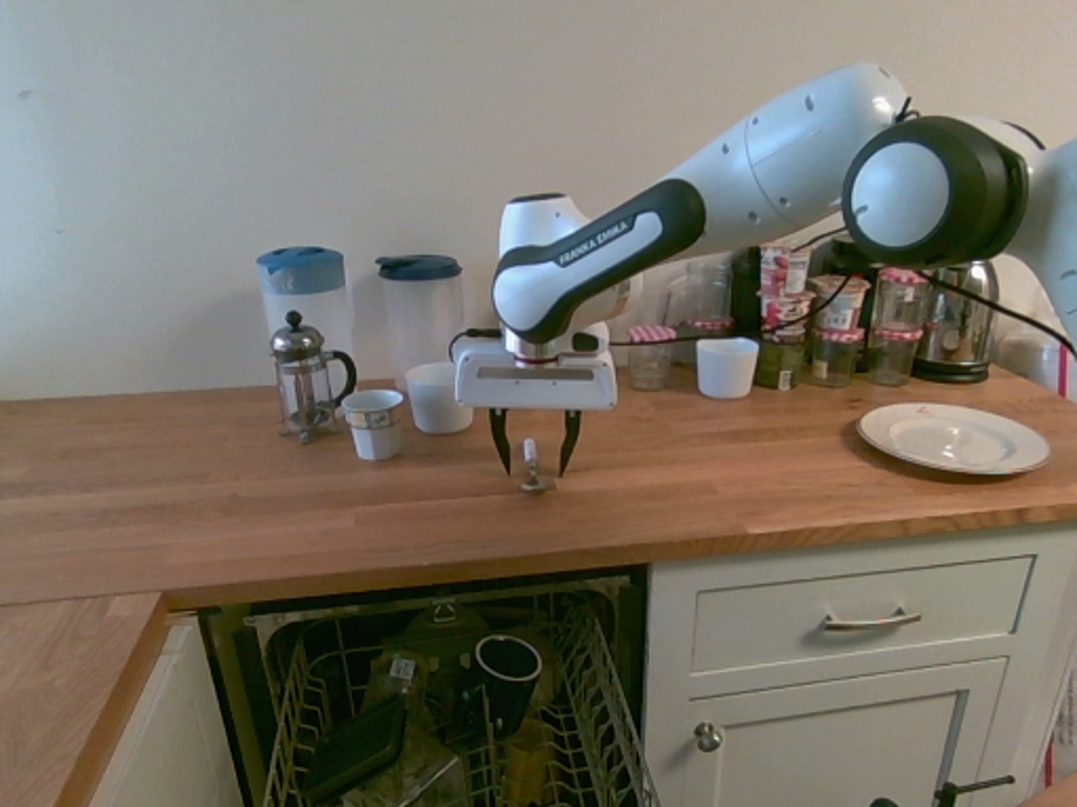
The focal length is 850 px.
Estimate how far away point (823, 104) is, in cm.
65.6
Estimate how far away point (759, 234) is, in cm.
74.4
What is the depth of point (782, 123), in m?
0.679
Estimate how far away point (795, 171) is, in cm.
68.1
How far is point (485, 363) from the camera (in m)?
1.021
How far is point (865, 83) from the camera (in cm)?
64.4
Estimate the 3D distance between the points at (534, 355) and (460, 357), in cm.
9.5
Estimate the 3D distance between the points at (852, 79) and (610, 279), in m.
0.257
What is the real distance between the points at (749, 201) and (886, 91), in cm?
13.0
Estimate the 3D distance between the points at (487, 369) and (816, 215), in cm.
45.0
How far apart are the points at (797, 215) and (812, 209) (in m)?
0.013
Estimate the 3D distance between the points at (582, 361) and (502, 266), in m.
0.193
